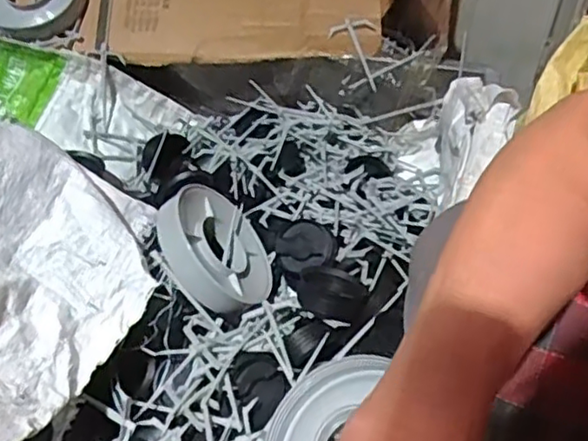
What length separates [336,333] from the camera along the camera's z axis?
27.32 inches

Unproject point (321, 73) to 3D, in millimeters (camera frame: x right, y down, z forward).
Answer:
(41, -216, 946)

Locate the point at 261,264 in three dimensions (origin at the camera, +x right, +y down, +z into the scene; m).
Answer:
(-0.040, 0.054, 0.801)

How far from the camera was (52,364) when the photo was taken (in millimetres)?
586

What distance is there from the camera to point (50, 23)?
98.3cm

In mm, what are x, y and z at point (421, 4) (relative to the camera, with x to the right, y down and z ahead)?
(178, -301, 894)

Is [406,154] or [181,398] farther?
[406,154]

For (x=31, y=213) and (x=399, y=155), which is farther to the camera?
(x=399, y=155)

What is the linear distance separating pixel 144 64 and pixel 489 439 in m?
0.760

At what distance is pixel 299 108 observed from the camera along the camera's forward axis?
39.26 inches

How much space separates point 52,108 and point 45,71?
59 mm

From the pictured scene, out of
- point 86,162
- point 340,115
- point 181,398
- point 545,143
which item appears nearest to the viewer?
point 545,143

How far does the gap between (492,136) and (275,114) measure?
34.4cm

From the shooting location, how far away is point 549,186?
0.978ft

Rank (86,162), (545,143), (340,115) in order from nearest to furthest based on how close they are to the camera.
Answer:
(545,143) → (86,162) → (340,115)

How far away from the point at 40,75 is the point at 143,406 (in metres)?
0.554

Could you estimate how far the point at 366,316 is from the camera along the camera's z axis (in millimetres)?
703

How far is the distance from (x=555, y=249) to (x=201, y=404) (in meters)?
0.437

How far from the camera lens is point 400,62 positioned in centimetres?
92.3

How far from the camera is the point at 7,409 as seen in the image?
51.7 cm

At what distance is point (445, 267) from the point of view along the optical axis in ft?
0.982

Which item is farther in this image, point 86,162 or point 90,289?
point 86,162

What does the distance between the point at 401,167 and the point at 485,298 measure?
67.8 centimetres
